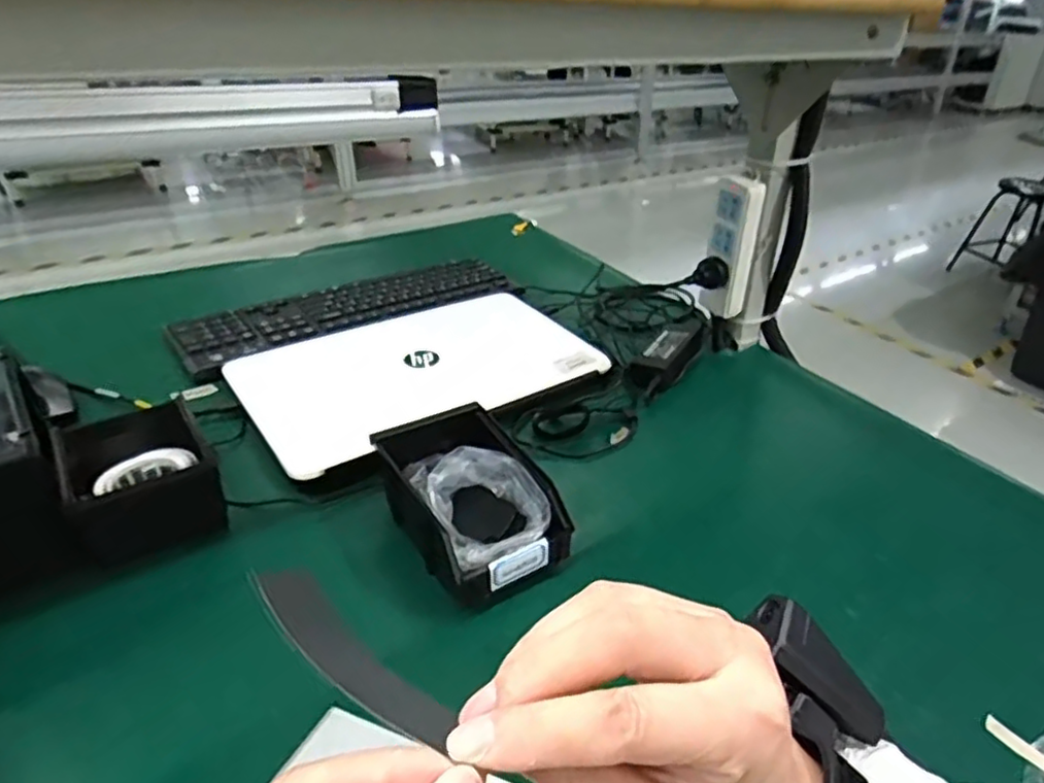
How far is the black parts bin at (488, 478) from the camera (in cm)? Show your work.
Edge pixels: (427, 417), (519, 589)
True size ≈ 16.8 cm
Size in the image = √((519 - 427)² + (589 - 417)²) = 195 px
Focal length ≈ 690 px
Distance = focal length · true size / size in the image = 690 · 16.8 / 195 = 59.4 cm
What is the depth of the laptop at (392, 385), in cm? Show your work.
Edge pixels: (253, 424), (580, 336)
True size ≈ 39.8 cm
Size in the image = √((580 - 253)² + (424 - 336)²) = 339 px
Distance = focal length · true size / size in the image = 690 · 39.8 / 339 = 81.0 cm
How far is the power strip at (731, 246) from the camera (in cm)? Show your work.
Edge pixels: (743, 176), (718, 316)
True size ≈ 17.5 cm
Size in the image = √((743 - 718)² + (316 - 176)²) = 142 px
Distance = focal length · true size / size in the image = 690 · 17.5 / 142 = 85.0 cm
